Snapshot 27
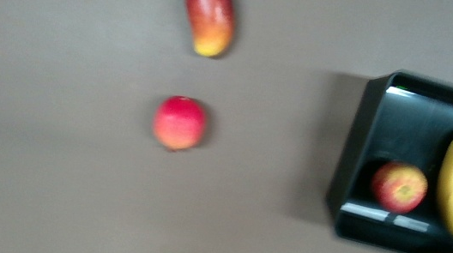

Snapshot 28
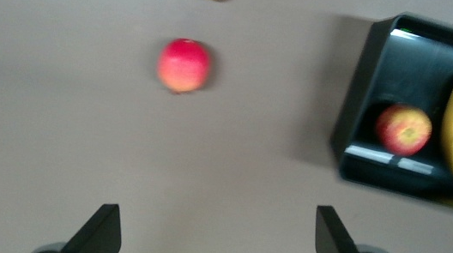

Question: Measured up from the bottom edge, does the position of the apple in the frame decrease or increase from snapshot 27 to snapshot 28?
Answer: Increase.

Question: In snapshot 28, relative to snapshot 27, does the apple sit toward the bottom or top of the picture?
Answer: Top.

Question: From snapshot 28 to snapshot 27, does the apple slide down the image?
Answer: Yes.

